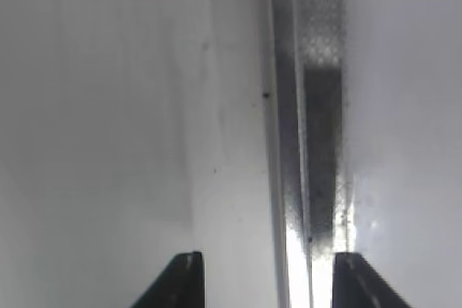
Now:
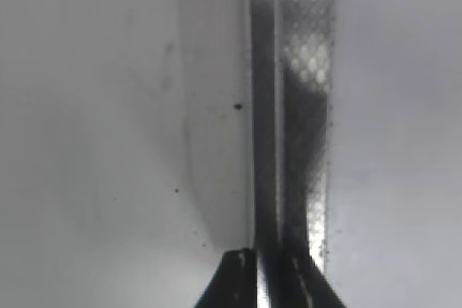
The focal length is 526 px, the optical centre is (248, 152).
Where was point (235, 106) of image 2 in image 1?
[263, 95]
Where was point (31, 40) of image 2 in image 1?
[91, 42]
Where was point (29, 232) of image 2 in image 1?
[87, 209]
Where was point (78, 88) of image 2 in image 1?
[130, 82]
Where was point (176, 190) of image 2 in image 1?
[214, 170]
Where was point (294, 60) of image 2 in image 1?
[311, 49]
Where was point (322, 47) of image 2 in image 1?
[335, 37]
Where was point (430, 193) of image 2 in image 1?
[440, 170]
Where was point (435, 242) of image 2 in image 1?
[447, 215]
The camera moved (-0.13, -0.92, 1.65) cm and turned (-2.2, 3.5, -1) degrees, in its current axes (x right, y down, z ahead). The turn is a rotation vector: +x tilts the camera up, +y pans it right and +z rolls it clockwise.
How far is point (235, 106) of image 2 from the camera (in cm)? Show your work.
Same point in image 1: (263, 95)
Lens distortion: small
Without the rotation = (263, 95) rotated by (2.2, -3.5, 1) degrees = (232, 74)
Shift in y = 74 - 106 = -32 px
Pixels from centre = 74 - 152 = -78 px
Depth = (focal length * move down - pixels from centre * move ahead) / shift = (526 * (-0.92) - (-78) * 1.65) / (-32) = (-483.92 - (-128.7)) / (-32) = -355.22 / (-32) = 11.1 cm
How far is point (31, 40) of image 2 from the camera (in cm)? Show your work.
Same point in image 1: (91, 42)
Lens distortion: small
Without the rotation = (91, 42) rotated by (2.2, -3.5, 1) degrees = (56, 15)
Shift in x = 56 - 31 = 25 px
Pixels from centre = 56 - 248 = -192 px
Depth = (focal length * move right - pixels from centre * move ahead) / shift = (526 * (-0.13) - (-192) * 1.65) / 25 = (-68.38 - (-316.8)) / 25 = 248.42 / 25 = 9.9 cm
